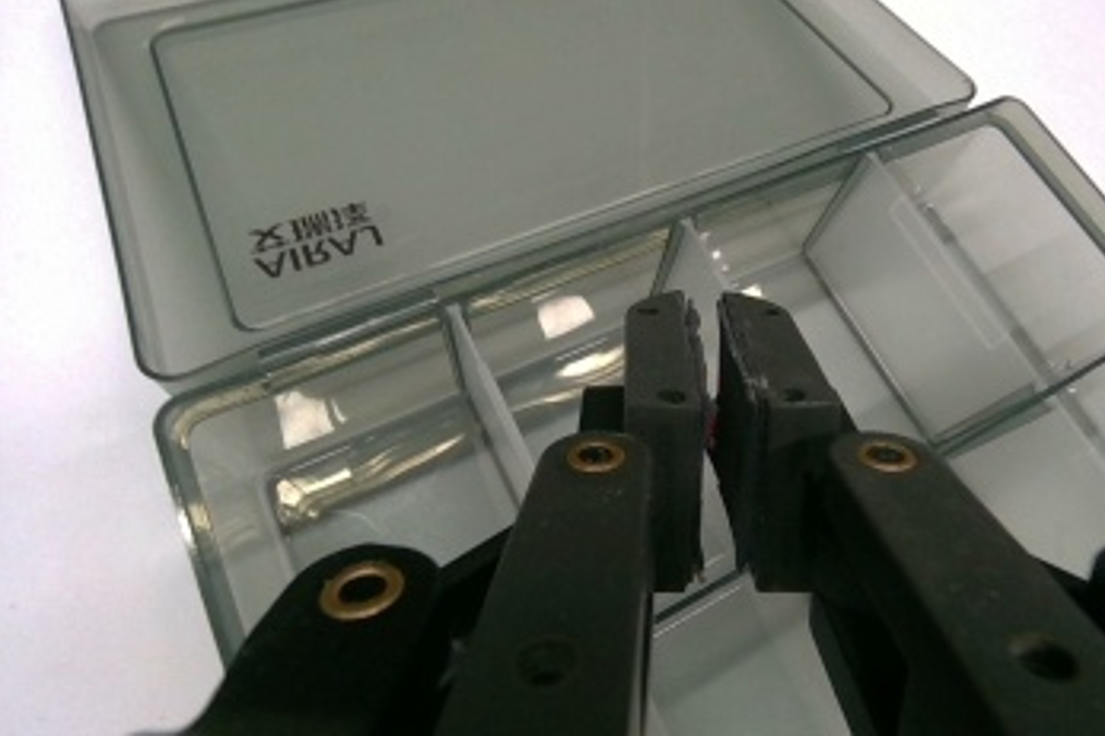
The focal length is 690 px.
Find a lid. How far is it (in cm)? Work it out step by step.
Position in the image: (370, 129)
Endpoints: (104, 182), (893, 16)
Size in the image = √((893 − 104)² + (182 − 16)²) = 806 px
Physical size ≈ 20.9 cm
Depth = focal length × physical size / size in the image = 690 × 20.9 / 806 = 17.9 cm
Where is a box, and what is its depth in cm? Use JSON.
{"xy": [428, 160], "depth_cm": 17.3}
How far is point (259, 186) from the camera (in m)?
0.16
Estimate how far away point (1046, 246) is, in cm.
17.1
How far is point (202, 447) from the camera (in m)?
0.12
